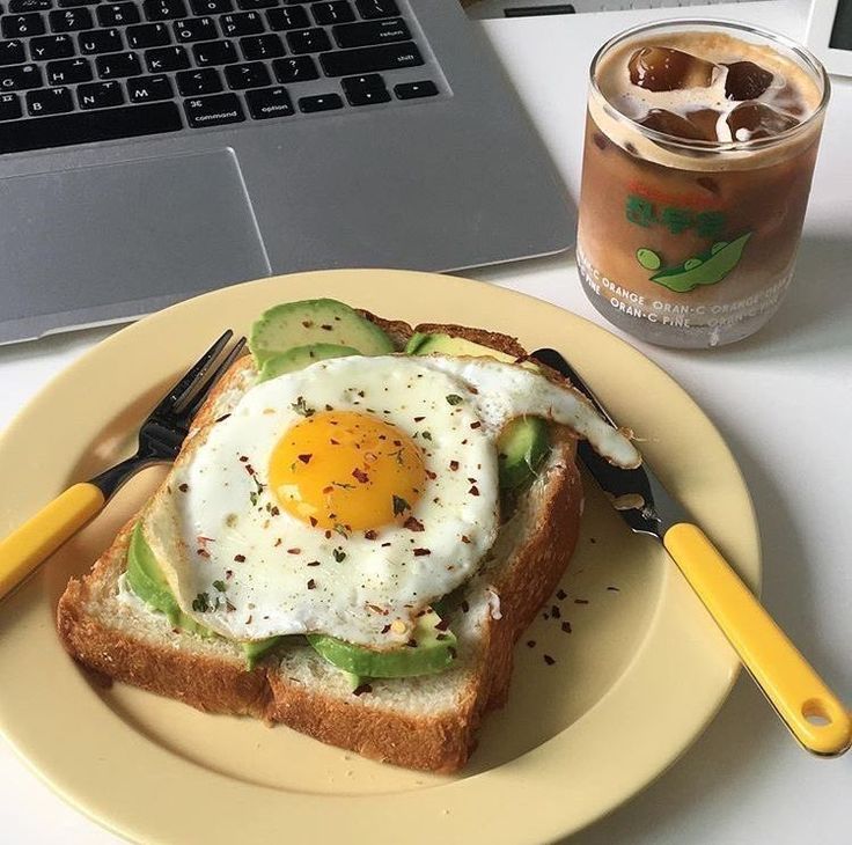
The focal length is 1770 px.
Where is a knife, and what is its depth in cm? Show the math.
Position in the image: (720, 592)
Edge pixels: (533, 355), (842, 751)
Span in pixels = √((842 - 533)² + (751 - 355)²) = 502 px
Actual span ≈ 12.5 cm
Depth = focal length × actual span / span in pixels = 1770 × 12.5 / 502 = 44.1 cm
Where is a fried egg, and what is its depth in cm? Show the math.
Position in the image: (349, 494)
Edge pixels: (164, 571), (581, 397)
Span in pixels = √((581 - 164)² + (571 - 397)²) = 452 px
Actual span ≈ 11.7 cm
Depth = focal length × actual span / span in pixels = 1770 × 11.7 / 452 = 45.8 cm
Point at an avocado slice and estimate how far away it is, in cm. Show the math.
Position in the image: (396, 659)
Edge pixels: (318, 653), (456, 646)
Span in pixels = √((456 - 318)² + (653 - 646)²) = 138 px
Actual span ≈ 3.4 cm
Depth = focal length × actual span / span in pixels = 1770 × 3.4 / 138 = 43.6 cm
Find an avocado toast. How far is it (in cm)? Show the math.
Position in the image: (322, 667)
Edge pixels: (90, 667), (577, 528)
Span in pixels = √((577 - 90)² + (667 - 528)²) = 506 px
Actual span ≈ 12.7 cm
Depth = focal length × actual span / span in pixels = 1770 × 12.7 / 506 = 44.4 cm
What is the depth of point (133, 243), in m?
0.56
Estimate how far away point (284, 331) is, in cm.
49.9
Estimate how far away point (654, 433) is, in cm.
50.2
